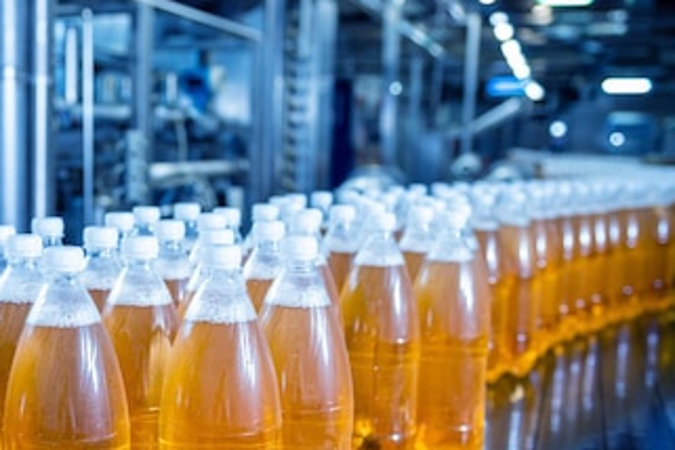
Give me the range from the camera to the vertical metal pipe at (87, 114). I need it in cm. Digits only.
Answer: 252
